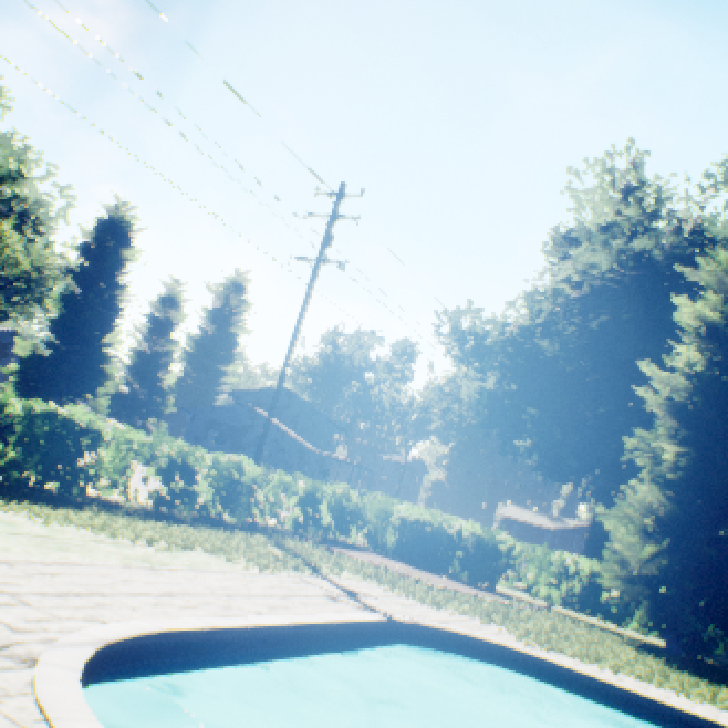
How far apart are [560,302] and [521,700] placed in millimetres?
25229

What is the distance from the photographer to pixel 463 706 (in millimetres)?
12525

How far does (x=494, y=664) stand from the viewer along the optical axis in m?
12.6

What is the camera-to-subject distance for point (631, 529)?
759 inches

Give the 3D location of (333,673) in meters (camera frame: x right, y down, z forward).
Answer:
(-0.43, 4.50, 10.58)

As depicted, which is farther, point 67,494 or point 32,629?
point 67,494

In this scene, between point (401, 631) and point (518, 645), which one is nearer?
point (401, 631)

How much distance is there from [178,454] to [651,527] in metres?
13.4

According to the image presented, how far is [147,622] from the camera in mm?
7319

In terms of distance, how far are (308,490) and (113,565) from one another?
13683mm

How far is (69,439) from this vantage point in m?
15.0

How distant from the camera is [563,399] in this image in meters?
34.2

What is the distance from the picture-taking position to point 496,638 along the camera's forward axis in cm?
1330

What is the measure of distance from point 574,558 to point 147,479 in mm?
13534

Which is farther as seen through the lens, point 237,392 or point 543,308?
point 237,392

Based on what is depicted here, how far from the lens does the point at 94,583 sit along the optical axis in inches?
337

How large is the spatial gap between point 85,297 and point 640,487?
3637 centimetres

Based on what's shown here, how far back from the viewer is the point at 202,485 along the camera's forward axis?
20.2m

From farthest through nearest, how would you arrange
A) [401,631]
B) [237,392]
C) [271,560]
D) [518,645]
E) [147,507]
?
[237,392] → [147,507] → [271,560] → [518,645] → [401,631]

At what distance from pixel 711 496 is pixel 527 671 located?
345 inches

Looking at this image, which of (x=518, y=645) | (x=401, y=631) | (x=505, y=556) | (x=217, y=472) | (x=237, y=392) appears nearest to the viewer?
(x=401, y=631)

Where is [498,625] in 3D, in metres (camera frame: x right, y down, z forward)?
(2.89, 5.51, 15.24)

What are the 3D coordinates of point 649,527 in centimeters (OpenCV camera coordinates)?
(838, 476, 2076)
